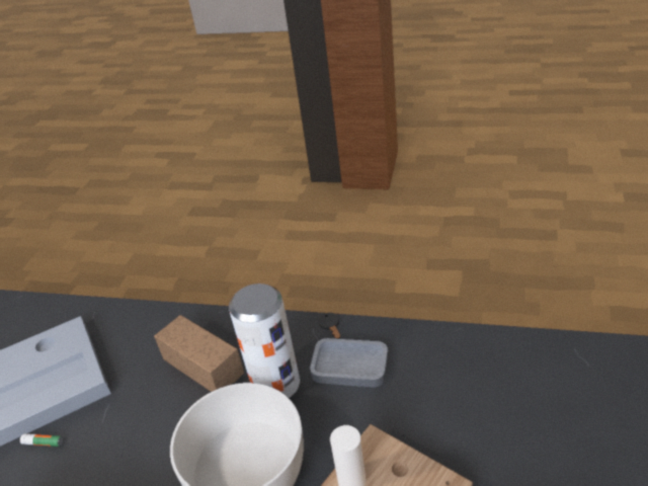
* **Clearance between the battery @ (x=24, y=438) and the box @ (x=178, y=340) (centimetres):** 13.6cm
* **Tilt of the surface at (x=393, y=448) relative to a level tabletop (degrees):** 0°
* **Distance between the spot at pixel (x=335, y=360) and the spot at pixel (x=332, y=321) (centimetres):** 6.3cm
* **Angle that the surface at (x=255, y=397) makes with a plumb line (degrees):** 5°
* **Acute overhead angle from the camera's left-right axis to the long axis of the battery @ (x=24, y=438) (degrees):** 8°
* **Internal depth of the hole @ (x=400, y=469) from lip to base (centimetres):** 0.7cm
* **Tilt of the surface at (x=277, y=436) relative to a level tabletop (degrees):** 0°
